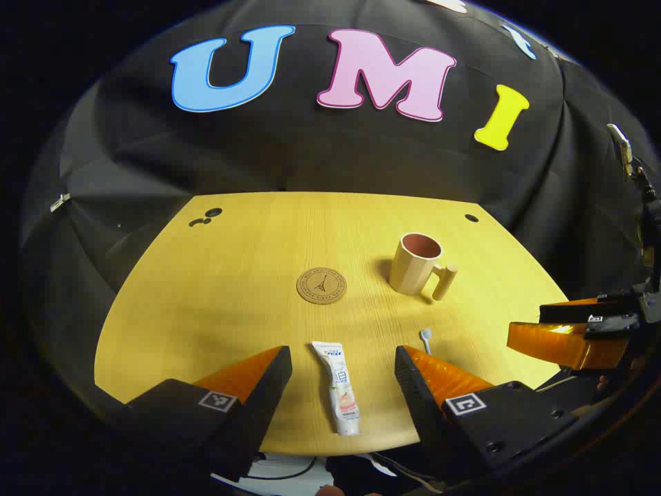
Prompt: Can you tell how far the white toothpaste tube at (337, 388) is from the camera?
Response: 8.5 inches

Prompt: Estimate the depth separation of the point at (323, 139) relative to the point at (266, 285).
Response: 6.8 inches

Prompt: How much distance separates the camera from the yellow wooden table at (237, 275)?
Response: 15.3 inches

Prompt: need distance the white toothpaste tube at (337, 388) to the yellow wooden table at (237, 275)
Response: 11.2 inches

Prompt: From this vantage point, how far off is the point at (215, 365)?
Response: 9.5 inches

